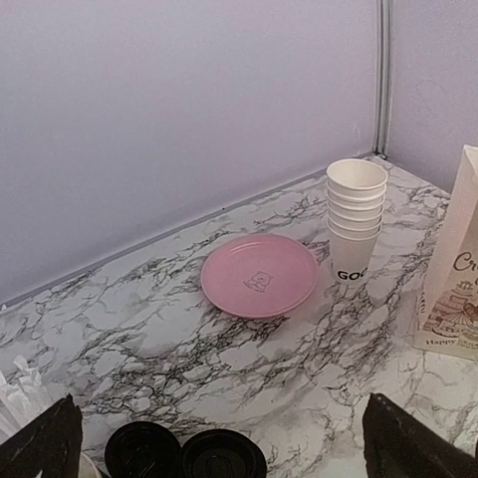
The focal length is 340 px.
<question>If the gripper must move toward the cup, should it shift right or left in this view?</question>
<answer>Right</answer>
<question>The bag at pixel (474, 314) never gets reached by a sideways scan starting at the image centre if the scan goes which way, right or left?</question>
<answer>Left</answer>
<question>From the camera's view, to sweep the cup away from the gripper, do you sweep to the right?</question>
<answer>Yes</answer>
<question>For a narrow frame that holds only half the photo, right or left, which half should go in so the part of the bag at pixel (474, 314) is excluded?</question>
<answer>Left</answer>
